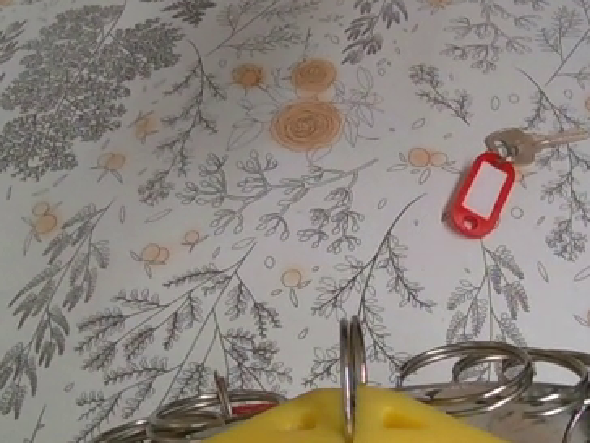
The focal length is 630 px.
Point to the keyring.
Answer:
[496, 393]

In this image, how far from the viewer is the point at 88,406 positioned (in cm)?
26.3

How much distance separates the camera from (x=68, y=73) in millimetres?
394

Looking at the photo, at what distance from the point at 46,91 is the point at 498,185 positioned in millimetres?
269

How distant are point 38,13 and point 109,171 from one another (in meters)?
0.170

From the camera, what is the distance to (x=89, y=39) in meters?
0.413

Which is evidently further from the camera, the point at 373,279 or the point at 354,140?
the point at 354,140

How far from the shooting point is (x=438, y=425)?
77mm

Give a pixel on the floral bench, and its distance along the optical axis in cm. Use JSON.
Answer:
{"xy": [57, 122], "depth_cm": 36.8}

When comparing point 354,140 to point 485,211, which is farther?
point 354,140

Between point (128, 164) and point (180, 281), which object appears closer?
point (180, 281)

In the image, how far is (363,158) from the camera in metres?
0.326

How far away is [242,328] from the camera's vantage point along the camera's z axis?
0.276 meters

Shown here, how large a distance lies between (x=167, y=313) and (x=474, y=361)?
0.133m

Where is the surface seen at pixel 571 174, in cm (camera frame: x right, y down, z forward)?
(13.7, -2.3, 30.4)

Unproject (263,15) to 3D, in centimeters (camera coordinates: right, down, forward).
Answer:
(-2.1, -13.5, 40.9)

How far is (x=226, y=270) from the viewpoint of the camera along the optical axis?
11.61 inches

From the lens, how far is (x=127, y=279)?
0.978 ft

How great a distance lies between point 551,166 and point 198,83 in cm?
20.5

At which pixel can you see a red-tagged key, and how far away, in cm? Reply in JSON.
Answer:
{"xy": [480, 192], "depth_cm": 30.0}
